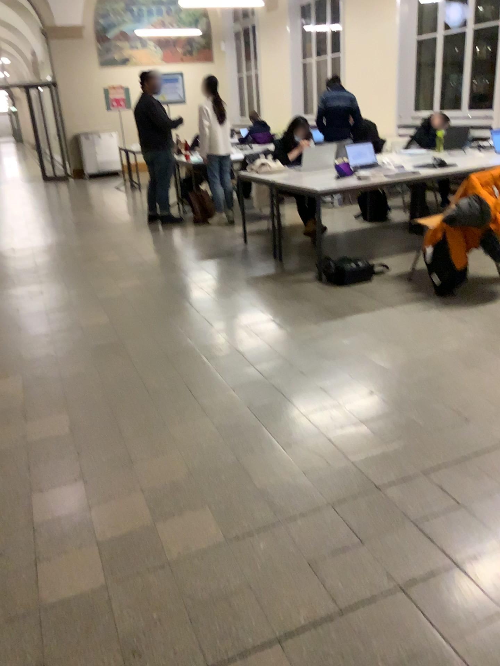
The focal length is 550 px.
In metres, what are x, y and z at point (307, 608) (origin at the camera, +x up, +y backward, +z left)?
(-0.81, -1.59, -0.17)

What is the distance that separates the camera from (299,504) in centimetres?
201

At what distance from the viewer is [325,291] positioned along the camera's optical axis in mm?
4211

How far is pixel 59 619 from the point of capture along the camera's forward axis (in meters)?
1.63

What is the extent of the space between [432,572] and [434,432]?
778mm

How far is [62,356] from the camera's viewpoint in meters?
3.43

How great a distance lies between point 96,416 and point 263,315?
4.94 ft

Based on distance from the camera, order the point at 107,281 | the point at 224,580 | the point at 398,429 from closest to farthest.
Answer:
the point at 224,580, the point at 398,429, the point at 107,281

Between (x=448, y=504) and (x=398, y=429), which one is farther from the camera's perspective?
(x=398, y=429)

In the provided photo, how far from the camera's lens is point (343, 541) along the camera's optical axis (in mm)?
1826

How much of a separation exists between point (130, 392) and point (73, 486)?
770mm

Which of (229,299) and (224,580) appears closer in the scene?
(224,580)

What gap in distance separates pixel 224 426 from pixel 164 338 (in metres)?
1.20

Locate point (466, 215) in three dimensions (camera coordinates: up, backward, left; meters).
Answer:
(0.73, -3.69, -1.45)

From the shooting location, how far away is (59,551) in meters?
1.87

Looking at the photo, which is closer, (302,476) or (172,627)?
(172,627)

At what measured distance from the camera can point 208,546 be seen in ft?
6.07

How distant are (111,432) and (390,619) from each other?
1.48m

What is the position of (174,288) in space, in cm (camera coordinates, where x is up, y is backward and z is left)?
(30, -454, 61)

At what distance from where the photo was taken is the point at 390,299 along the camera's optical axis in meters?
3.96

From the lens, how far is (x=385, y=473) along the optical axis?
2.14 metres

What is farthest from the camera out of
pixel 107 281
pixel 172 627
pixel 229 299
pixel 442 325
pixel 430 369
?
pixel 107 281

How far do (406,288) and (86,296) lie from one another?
2536 mm
